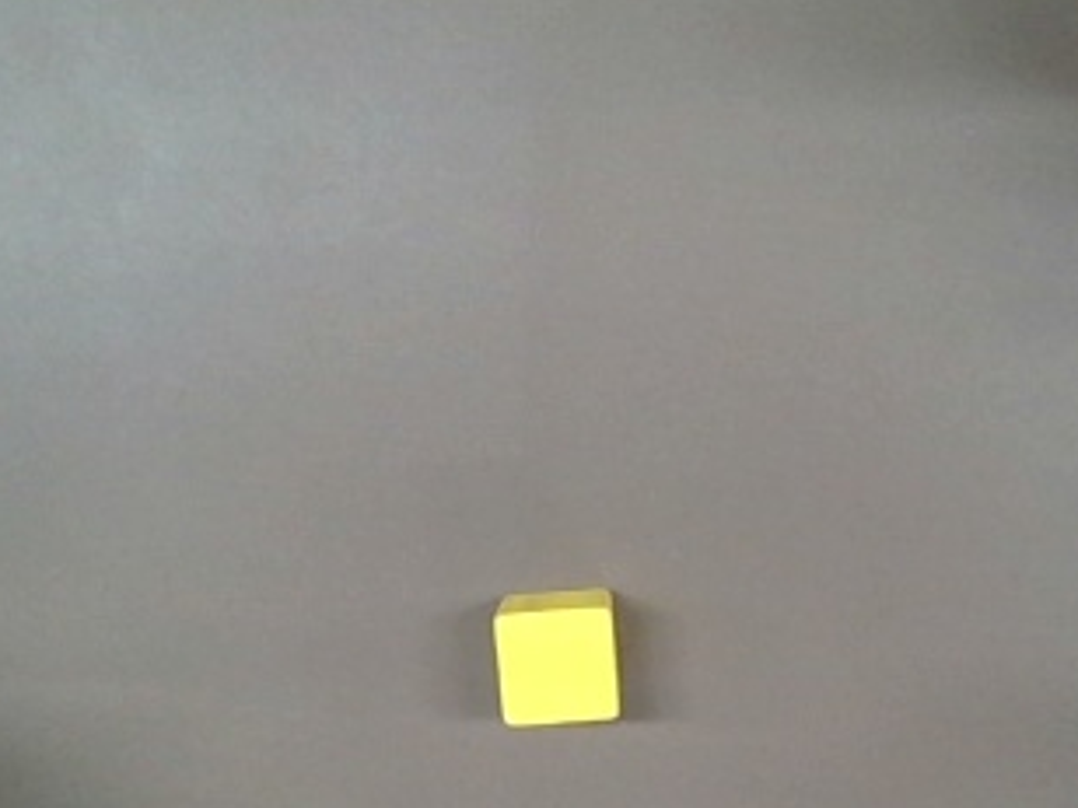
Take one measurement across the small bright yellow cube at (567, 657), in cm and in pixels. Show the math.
Physical size ≈ 4.8 cm
Opposite edges: (500, 662), (615, 654)
Apparent size = √((615 - 500)² + (662 - 654)²) = 115 px
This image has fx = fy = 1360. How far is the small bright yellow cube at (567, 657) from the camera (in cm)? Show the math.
Distance from the camera = focal length × physical size / apparent size = 1360 × 4.8 / 115 = 56.8 cm
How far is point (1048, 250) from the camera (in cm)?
58.0
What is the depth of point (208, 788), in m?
0.653
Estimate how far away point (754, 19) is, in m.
0.571
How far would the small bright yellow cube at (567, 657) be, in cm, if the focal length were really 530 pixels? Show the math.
Distance from the camera = focal length × physical size / apparent size = 530 × 4.8 / 115 = 22.1 cm
